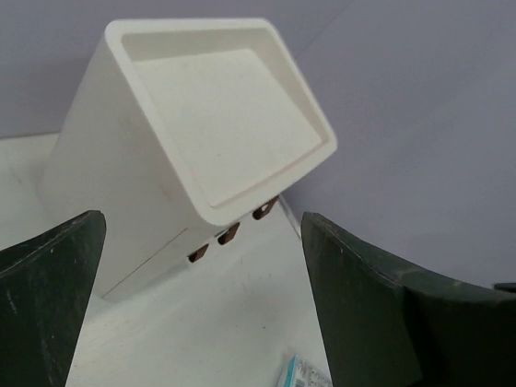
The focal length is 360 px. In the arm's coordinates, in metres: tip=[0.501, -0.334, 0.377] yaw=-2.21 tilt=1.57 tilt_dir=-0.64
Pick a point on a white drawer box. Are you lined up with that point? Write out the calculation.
White drawer box: at (203, 130)
Going straight down, the gripper lands at: (33, 372)
Error right in the image: about 0.055 m
Error up in the image: about 0.176 m
Image right, in the arm's axes = (cos(yaw), sin(yaw)) = (cos(-2.21), sin(-2.21)) = (-0.597, -0.803)
Image up, in the arm's axes = (-sin(yaw), cos(yaw)) = (0.803, -0.597)
Move = error right * image right + error up * image up = 0.055 * (-0.597, -0.803) + 0.176 * (0.803, -0.597) = (0.108, -0.149) m
New position = tip + move = (0.501, -0.334) + (0.108, -0.149) = (0.609, -0.483) m
Length of the move = sqrt(0.108^2 + (-0.149)^2) = 0.184 m
Lined up (within 0.02 m)? 0.184 >= 0.02, so no
